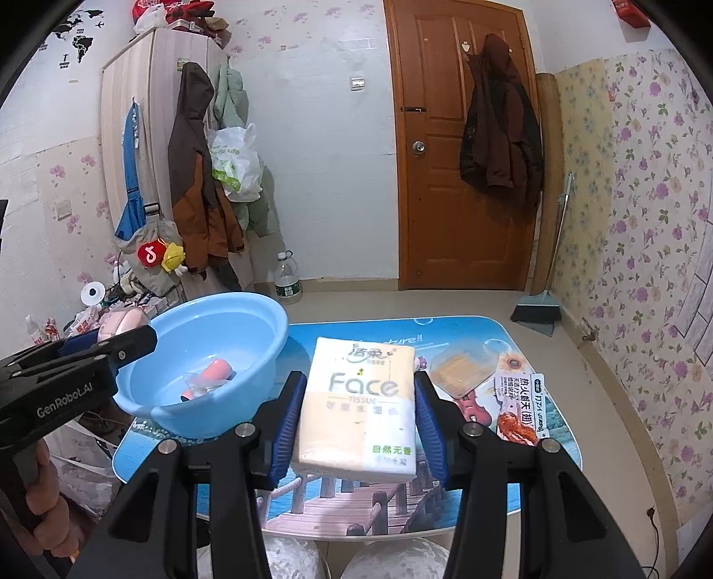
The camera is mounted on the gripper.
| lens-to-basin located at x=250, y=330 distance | 0.393 m. |
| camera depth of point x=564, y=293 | 1.264 m. |
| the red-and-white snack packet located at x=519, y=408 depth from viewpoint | 0.277 m. |
